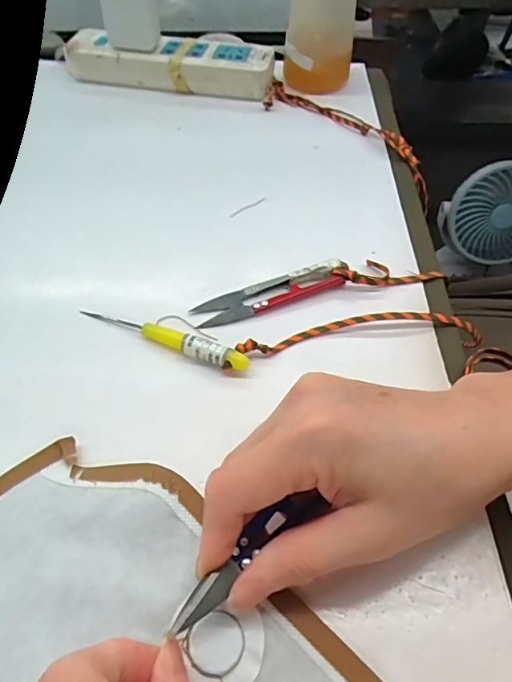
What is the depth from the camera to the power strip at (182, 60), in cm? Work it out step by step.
Edge pixels: (64, 53), (273, 74)
Real size across the view ≈ 20.7 cm
Size in the image = √((273 - 64)² + (74 - 53)²) = 210 px
Focal length ≈ 480 px
Depth = focal length · real size / size in the image = 480 · 20.7 / 210 = 47.3 cm
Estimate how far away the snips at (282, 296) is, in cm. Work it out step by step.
Edge pixels: (192, 314), (346, 263)
Real size across the view ≈ 9.9 cm
Size in the image = √((346 - 192)² + (314 - 263)²) = 162 px
Depth = focal length · real size / size in the image = 480 · 9.9 / 162 = 29.3 cm
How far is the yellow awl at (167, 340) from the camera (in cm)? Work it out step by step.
Edge pixels: (82, 311), (247, 369)
Real size across the view ≈ 10.0 cm
Size in the image = √((247 - 82)² + (369 - 311)²) = 175 px
Depth = focal length · real size / size in the image = 480 · 10.0 / 175 = 27.4 cm
